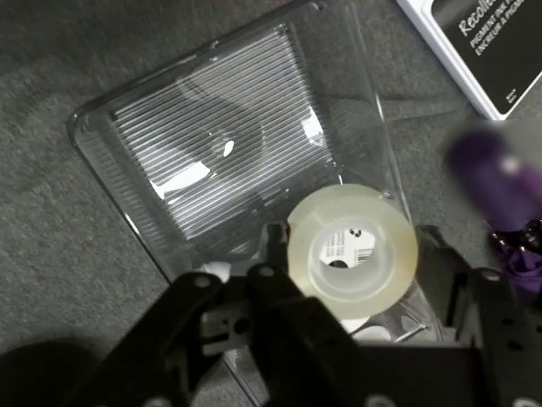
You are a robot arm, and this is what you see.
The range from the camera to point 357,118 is 10.3 inches.
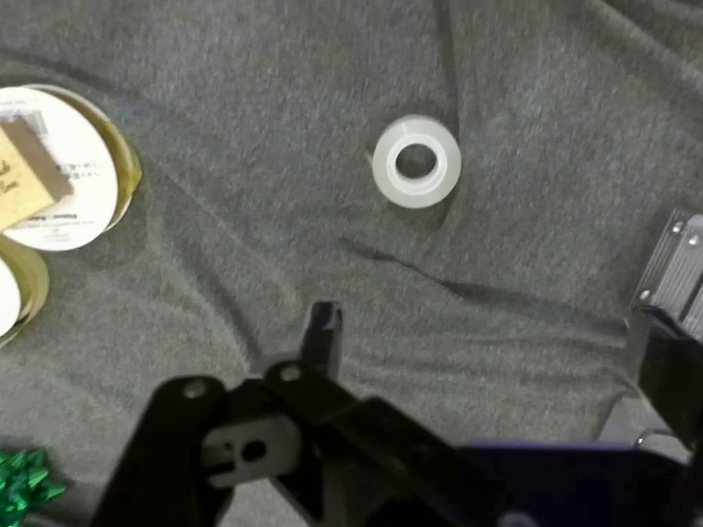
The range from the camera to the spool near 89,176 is 13.8 inches.
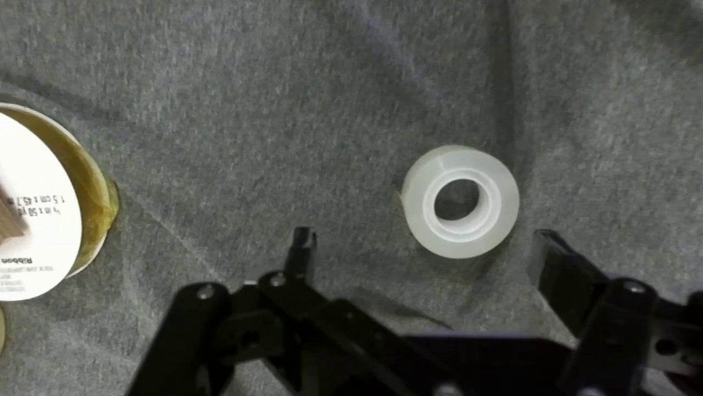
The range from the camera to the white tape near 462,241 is 8.0 inches.
